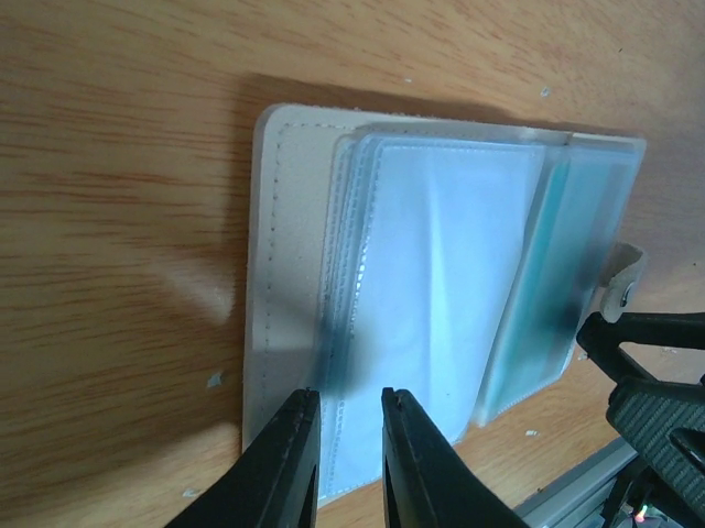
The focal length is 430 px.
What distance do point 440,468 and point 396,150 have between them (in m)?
0.06

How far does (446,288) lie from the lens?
0.11 m

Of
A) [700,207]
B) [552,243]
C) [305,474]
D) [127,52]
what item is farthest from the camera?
[700,207]

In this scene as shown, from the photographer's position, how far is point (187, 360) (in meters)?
0.08

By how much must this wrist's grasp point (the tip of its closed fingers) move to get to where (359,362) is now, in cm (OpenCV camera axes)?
(0.2, -1.0, 0.7)

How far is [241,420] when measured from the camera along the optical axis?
3.84 inches

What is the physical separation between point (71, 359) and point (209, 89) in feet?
0.16

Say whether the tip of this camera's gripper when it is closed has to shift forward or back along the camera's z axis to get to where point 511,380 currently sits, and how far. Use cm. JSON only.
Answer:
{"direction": "forward", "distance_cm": 6.0}

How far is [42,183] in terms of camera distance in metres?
0.06

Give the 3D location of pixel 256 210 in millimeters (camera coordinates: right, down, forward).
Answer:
(-17, -9, 78)

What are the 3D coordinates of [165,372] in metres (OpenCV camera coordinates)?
(-0.035, 0.021, 0.082)

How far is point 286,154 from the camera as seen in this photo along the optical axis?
7.6cm

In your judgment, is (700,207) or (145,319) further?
(700,207)

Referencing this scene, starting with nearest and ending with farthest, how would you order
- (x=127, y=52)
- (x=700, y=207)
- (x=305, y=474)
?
(x=127, y=52) < (x=305, y=474) < (x=700, y=207)

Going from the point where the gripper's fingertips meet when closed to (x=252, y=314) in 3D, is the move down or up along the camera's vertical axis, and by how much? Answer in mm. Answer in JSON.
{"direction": "up", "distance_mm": 23}

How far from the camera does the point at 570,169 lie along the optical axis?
0.12m

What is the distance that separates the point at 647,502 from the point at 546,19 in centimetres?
47.3

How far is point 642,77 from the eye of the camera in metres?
0.15

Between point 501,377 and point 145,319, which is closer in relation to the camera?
point 145,319

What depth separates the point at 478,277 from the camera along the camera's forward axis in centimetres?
11.8

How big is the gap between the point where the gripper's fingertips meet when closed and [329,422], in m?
0.01

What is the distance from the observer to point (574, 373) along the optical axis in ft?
0.71

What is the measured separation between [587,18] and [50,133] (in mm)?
134

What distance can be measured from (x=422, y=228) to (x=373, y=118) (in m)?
0.03

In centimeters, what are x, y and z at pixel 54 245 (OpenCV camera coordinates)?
(-4.4, -0.2, 6.4)

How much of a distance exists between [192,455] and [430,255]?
6.9 centimetres

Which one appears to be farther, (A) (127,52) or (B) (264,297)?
(B) (264,297)
